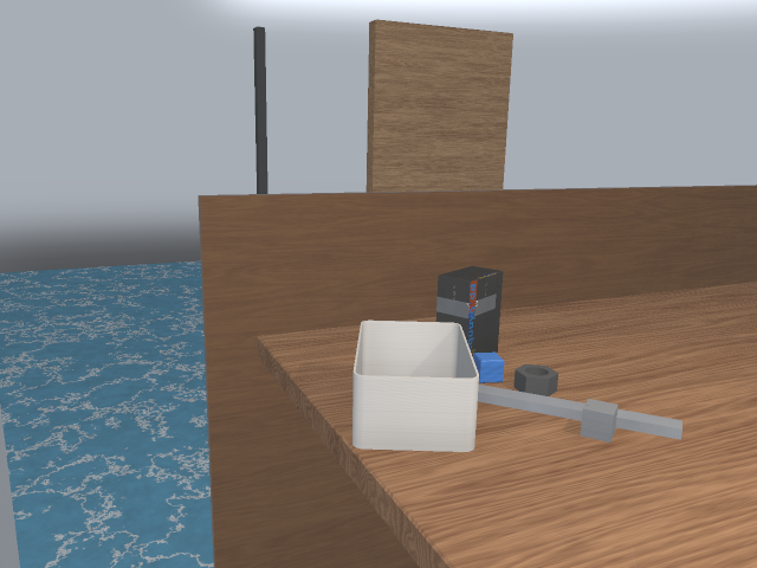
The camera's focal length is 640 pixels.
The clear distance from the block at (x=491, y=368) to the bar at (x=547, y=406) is 0.026 m.
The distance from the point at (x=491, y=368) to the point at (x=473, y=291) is 0.089 m.
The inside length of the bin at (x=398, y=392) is 0.157 m.
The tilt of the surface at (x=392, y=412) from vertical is 0 degrees.
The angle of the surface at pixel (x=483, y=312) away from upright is 0 degrees.
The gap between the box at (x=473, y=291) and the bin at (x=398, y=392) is 0.044 m.
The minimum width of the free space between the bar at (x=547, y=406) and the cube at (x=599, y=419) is 0.006 m.
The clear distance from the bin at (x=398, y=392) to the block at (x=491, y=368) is 0.023 m.
